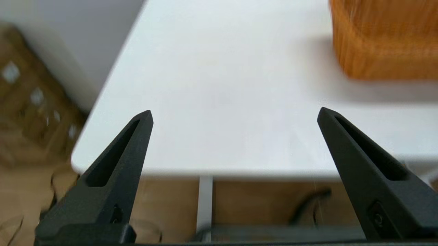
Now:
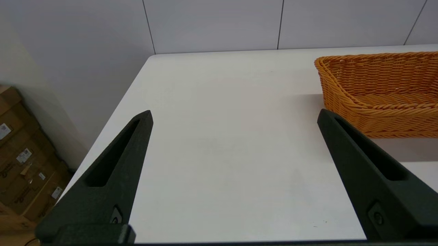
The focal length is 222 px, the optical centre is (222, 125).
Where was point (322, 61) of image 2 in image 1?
[336, 1]
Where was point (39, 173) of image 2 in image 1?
[54, 112]
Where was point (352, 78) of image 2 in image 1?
[367, 18]
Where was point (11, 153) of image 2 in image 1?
[24, 93]
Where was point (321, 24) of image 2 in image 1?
out of view
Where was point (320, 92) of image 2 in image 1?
[330, 33]
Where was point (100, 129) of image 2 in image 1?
[106, 70]
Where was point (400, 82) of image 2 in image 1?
[418, 22]
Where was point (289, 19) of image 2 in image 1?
out of view
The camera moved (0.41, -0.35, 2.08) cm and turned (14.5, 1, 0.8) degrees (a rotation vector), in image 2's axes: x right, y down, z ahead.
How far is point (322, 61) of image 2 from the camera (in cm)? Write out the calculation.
Match in image 1: (336, 1)
Lens distortion: small
Without the rotation = (336, 1) rotated by (-14.5, -1, -0.8) degrees = (319, 66)
Disparity in y = 66 - 61 = 5 px, too small to triangulate
Depth by eye ≈ 45.5 cm
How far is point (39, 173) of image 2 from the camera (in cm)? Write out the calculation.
Match in image 1: (54, 112)
Lens distortion: small
Without the rotation = (54, 112) rotated by (-14.5, -1, -0.8) degrees = (45, 171)
Disparity in x = 45 - 39 = 6 px, too small to triangulate
Depth by eye ≈ 89.1 cm
